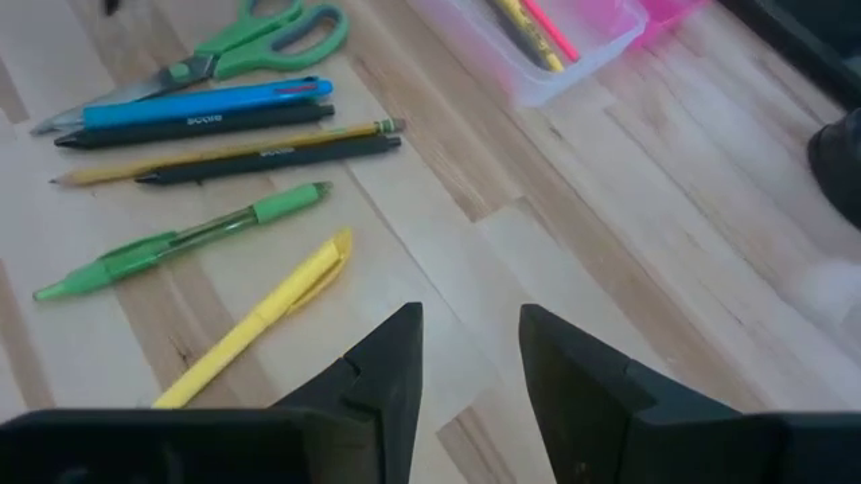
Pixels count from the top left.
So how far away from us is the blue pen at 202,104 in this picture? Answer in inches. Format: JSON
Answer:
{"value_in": 9.7}
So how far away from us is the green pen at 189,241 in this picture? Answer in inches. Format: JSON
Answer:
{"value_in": 8.5}
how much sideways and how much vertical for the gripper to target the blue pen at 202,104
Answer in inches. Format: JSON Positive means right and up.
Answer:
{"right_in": -5.6, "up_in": 1.8}
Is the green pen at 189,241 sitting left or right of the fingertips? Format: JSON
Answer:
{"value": "left"}
